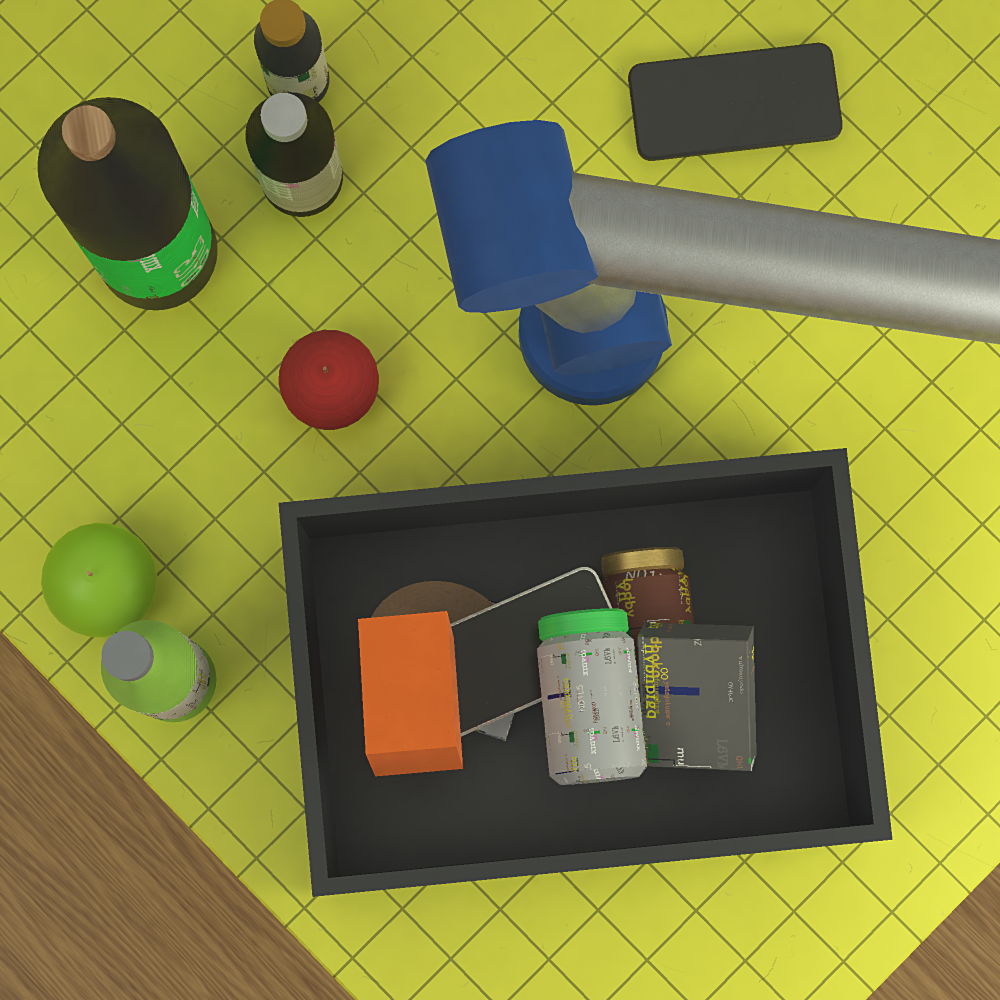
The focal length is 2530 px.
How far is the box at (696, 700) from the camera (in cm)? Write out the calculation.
Actual size ≈ 9.7 cm
Opposite edges: (695, 624), (698, 768)
Apparent size = √((698 − 695)² + (768 − 624)²) = 144 px
Depth = focal length × actual size / apparent size = 2530 × 9.7 / 144 = 170.4 cm
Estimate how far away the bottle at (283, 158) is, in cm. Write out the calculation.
Actual size ≈ 5.9 cm
Opposite edges: (254, 168), (335, 141)
Apparent size = √((335 − 254)² + (168 − 141)²) = 85 px
Depth = focal length × actual size / apparent size = 2530 × 5.9 / 85 = 175.6 cm
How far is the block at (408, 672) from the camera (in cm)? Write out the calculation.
Actual size ≈ 10.4 cm
Opposite edges: (404, 615), (415, 772)
Apparent size = √((415 − 404)² + (772 − 615)²) = 157 px
Depth = focal length × actual size / apparent size = 2530 × 10.4 / 157 = 167.6 cm
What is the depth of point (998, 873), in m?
2.50
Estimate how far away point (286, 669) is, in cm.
178.4
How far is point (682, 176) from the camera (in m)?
1.83
